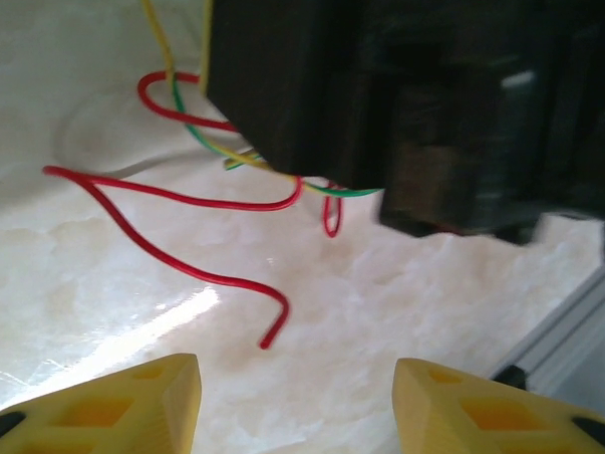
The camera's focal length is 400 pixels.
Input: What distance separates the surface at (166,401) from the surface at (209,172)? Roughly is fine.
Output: 0.11 metres
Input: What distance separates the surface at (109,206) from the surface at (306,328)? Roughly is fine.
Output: 0.12 metres
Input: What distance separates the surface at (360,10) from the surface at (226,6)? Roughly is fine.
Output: 0.03 metres
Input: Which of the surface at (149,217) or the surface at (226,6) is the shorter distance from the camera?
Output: the surface at (226,6)
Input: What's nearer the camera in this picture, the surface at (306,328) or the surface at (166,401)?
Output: the surface at (166,401)
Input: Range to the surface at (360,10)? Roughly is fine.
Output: 0.07 metres
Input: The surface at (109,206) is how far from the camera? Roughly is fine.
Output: 0.15 metres
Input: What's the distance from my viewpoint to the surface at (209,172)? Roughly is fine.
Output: 0.16 metres
